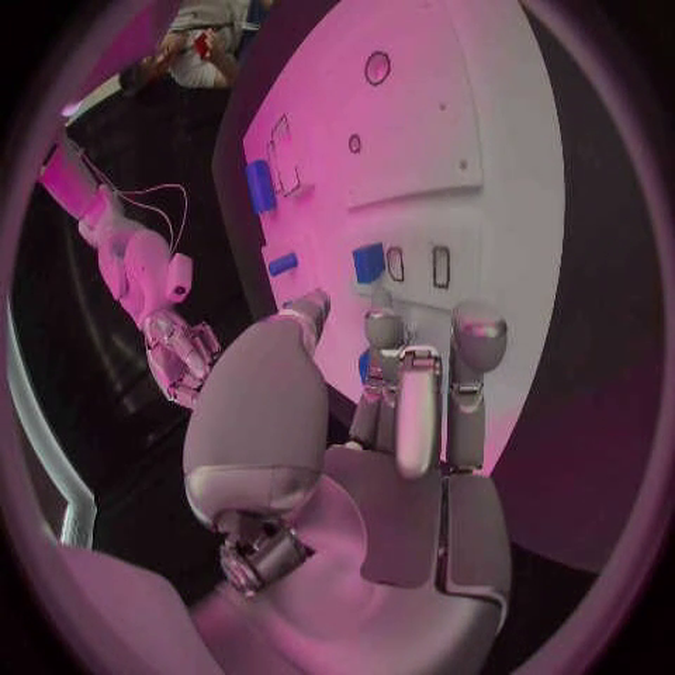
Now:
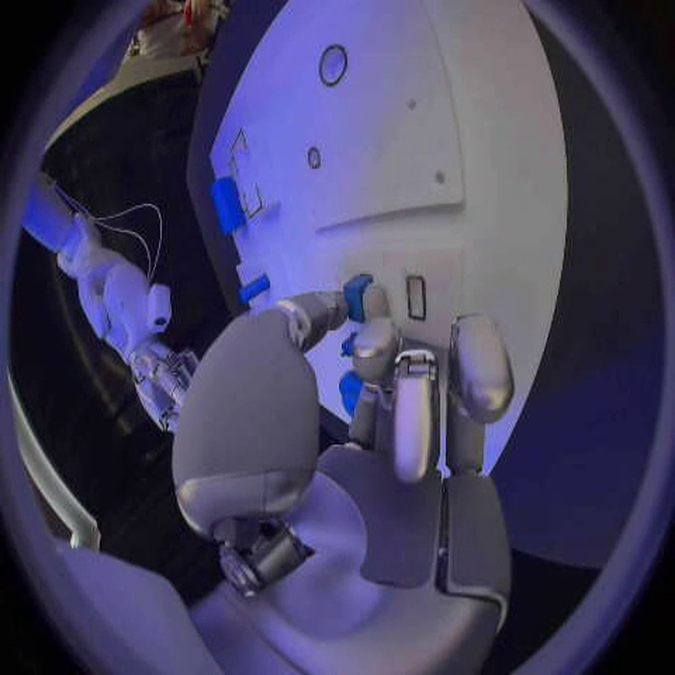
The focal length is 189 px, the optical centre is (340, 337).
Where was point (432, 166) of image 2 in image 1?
[457, 156]
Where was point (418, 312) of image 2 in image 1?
[442, 281]
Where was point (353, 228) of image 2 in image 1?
[386, 207]
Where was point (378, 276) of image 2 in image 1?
[406, 249]
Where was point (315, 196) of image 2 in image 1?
[353, 177]
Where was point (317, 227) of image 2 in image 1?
[351, 205]
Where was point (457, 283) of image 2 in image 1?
[476, 254]
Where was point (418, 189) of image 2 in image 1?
[445, 173]
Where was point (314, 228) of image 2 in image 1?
[348, 206]
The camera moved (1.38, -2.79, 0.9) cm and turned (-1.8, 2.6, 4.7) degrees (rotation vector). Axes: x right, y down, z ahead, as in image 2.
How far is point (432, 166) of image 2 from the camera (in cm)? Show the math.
In image 1: (457, 156)
Lens distortion: too large to triangulate
Estimated depth ≈ 7.1 cm
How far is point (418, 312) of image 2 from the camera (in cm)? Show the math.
In image 1: (442, 281)
Lens distortion: too large to triangulate
Estimated depth ≈ 11.4 cm
